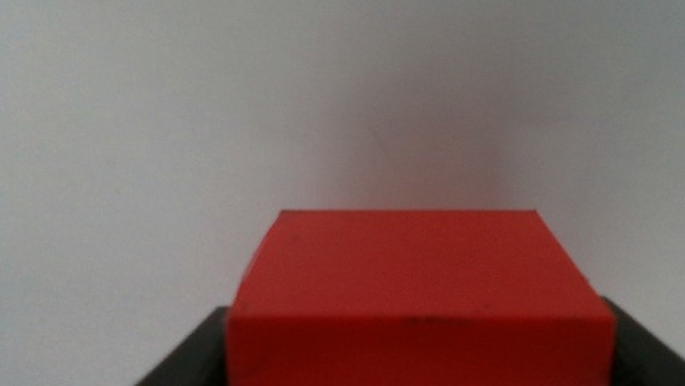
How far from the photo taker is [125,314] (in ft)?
0.489

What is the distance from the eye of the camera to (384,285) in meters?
0.108

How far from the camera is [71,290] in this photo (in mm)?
148

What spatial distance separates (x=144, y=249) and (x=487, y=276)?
0.232 feet

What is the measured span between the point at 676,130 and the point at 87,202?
0.118m

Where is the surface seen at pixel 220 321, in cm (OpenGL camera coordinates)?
(-2.0, -2.1, -11.9)

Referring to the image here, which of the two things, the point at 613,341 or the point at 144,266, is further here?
the point at 144,266

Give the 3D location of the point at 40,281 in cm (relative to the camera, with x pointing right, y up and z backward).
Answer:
(-6.0, -1.8, -14.8)

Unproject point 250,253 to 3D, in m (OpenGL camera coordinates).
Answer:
(-0.018, -0.012, -0.146)

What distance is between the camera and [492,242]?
0.127m

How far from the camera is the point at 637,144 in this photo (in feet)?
0.472

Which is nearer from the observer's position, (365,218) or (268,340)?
(268,340)

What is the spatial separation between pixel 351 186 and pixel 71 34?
60 mm

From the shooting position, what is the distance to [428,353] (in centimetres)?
9.8

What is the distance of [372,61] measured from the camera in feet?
0.458

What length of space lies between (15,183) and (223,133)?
4.1 cm

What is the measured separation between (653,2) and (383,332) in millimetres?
88

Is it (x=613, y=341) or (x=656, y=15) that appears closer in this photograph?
(x=613, y=341)

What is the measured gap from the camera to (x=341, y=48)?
0.139m

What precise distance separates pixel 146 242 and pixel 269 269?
0.137 feet

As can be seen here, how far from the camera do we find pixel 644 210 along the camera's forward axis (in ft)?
0.480
